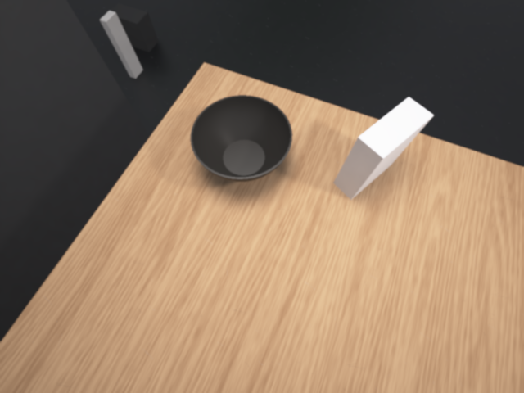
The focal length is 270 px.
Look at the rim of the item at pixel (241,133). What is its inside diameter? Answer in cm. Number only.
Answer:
14.5
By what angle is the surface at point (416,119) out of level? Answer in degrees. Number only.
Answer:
0
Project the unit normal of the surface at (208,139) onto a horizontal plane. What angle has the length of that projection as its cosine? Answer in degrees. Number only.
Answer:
32
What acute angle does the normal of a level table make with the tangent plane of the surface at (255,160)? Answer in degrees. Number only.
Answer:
90
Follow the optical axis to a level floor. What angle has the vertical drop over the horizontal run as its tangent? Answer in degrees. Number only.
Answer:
66
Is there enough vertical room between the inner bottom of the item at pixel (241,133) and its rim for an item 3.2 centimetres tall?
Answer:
Yes.
